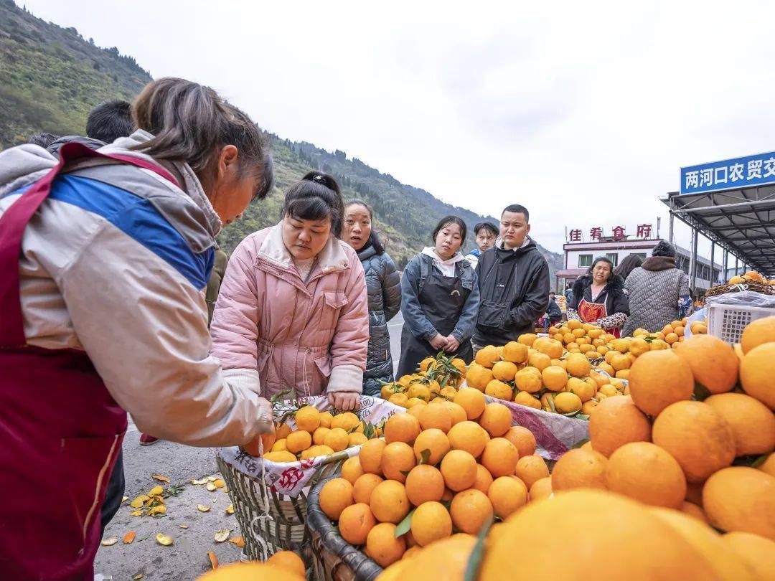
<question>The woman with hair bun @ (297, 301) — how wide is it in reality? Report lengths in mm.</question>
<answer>Close to 541 mm.</answer>
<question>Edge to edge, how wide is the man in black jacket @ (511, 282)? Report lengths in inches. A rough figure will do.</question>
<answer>About 17 in, judging by the image.</answer>
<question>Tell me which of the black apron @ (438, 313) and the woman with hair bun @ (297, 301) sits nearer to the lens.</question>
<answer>The woman with hair bun is the nearer one.</answer>
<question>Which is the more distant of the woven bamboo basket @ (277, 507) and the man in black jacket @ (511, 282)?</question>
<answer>The man in black jacket is more distant.</answer>
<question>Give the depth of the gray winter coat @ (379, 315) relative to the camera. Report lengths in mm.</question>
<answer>Around 2511 mm.</answer>
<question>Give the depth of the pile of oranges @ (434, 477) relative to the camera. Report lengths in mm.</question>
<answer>That's 1156 mm.</answer>
